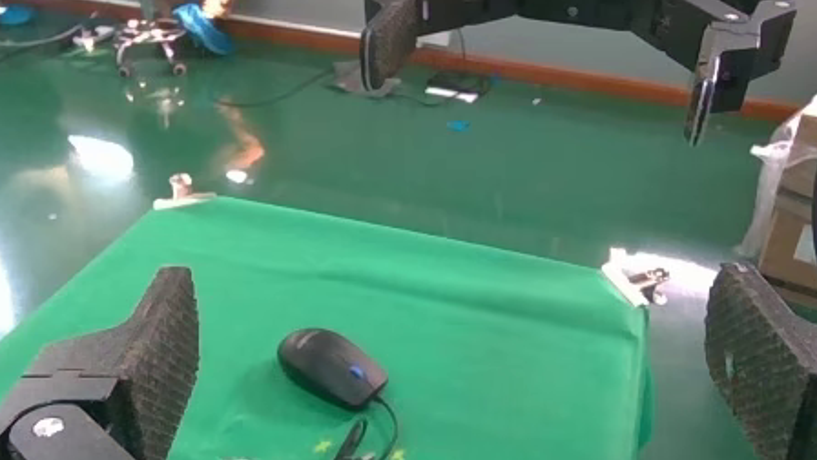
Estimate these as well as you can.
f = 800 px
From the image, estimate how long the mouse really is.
0.10 metres
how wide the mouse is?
0.06 metres
